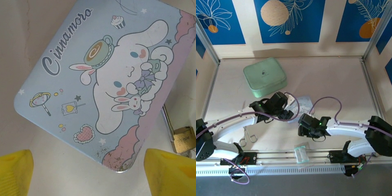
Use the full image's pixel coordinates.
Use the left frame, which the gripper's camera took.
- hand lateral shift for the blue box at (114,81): Right by 0.025 m.
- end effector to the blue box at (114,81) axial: 0.079 m.
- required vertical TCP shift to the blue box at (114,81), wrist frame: Up by 0.016 m.
